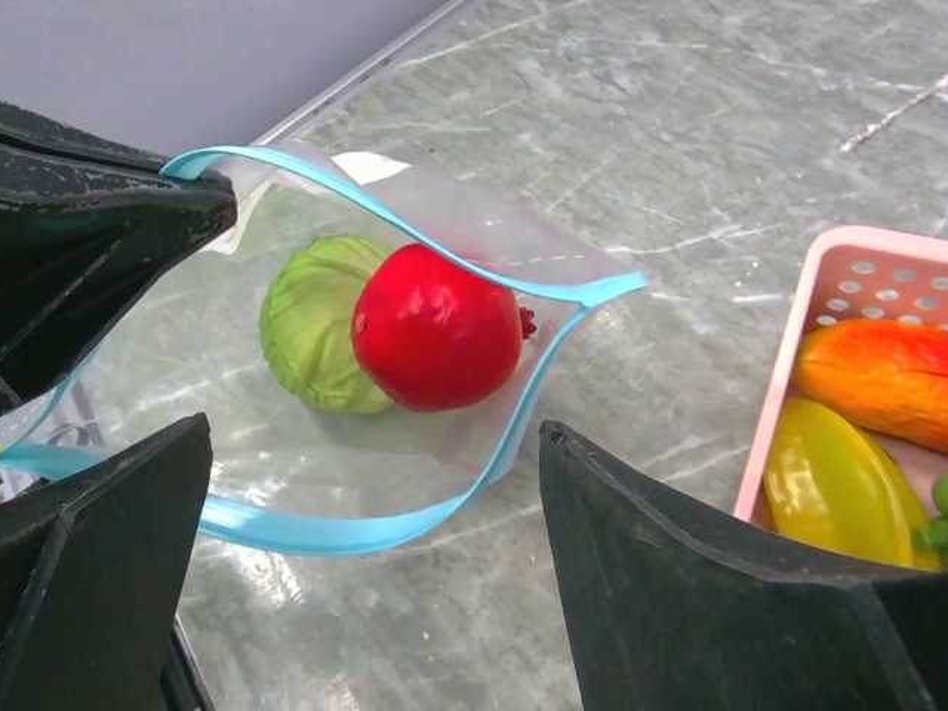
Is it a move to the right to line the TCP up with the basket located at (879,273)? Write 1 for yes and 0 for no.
1
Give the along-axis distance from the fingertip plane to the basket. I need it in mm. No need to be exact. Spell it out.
One hundred twenty-six millimetres
